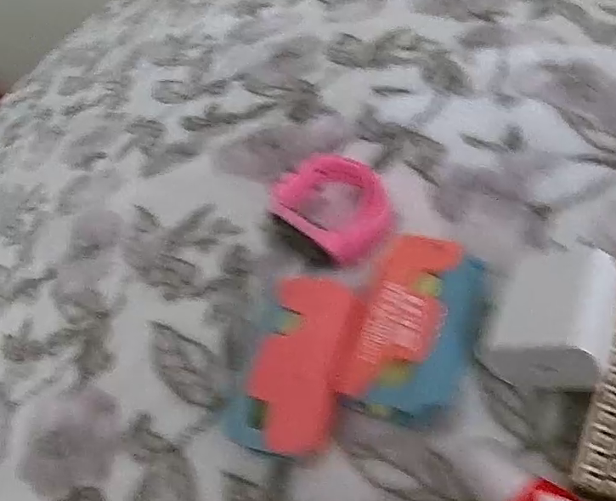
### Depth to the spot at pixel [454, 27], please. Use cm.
33.5 centimeters

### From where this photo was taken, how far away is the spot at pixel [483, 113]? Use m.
0.258 meters

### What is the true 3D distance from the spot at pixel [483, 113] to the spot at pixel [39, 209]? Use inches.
13.0 inches

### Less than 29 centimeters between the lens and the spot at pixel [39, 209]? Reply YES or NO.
NO

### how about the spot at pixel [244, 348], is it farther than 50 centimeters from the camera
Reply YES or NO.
NO

